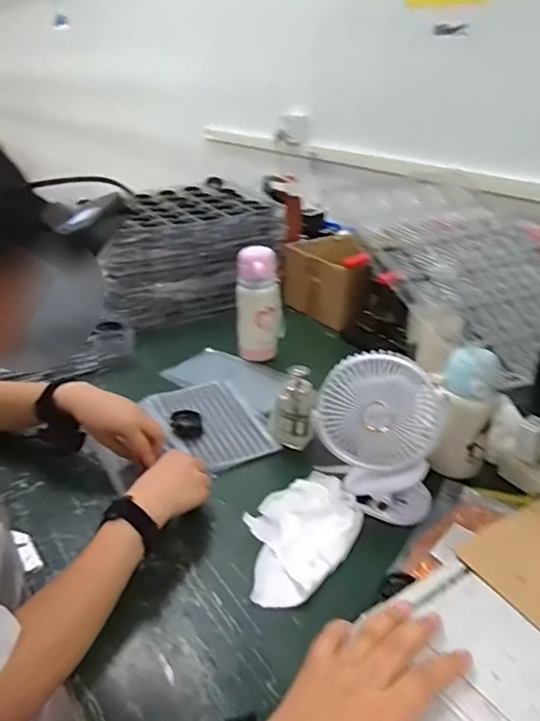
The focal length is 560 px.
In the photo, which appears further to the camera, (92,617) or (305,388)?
(305,388)

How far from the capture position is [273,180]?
4.714 ft

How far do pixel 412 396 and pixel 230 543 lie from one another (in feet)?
0.943

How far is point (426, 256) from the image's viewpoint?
0.848m

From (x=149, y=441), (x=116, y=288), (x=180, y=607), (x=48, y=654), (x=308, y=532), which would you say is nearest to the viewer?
(x=48, y=654)

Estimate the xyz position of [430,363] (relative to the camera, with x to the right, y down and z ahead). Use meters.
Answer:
(0.265, 0.004, 0.923)

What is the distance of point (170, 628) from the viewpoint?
0.558 m

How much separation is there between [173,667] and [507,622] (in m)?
0.300

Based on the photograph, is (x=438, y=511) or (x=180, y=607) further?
(x=438, y=511)

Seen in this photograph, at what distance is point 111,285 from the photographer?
112.6cm

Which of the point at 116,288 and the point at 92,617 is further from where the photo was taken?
the point at 116,288

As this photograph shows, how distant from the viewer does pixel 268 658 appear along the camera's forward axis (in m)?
0.541

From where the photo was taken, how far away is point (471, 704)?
35.5 centimetres

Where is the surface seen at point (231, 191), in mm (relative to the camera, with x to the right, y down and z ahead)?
(-99, -431, 1418)

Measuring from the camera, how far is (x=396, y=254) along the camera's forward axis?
83.2 centimetres

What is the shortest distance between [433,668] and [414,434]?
1.128ft

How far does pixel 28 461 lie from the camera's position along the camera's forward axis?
2.512 ft

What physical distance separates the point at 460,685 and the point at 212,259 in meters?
1.021

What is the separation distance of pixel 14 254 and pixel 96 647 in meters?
0.375

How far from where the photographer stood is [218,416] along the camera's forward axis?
2.880 feet

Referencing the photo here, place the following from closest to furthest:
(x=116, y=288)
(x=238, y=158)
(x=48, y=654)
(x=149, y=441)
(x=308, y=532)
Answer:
(x=48, y=654), (x=308, y=532), (x=149, y=441), (x=116, y=288), (x=238, y=158)

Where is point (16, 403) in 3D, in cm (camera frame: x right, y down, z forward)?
(-37.9, 6.4, 83.9)

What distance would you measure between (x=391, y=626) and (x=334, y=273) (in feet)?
2.837
